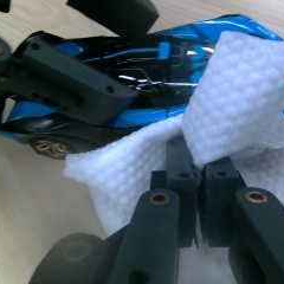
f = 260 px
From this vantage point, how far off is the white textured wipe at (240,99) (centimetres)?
I'd say 6.3 cm.
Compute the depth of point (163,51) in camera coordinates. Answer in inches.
Close to 4.4 in.
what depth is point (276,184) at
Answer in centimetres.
Its depth is about 8.9 cm.
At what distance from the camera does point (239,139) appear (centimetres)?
6.8 cm, roughly.
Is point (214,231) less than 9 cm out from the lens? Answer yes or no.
Yes
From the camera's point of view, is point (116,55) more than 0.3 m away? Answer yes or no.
No
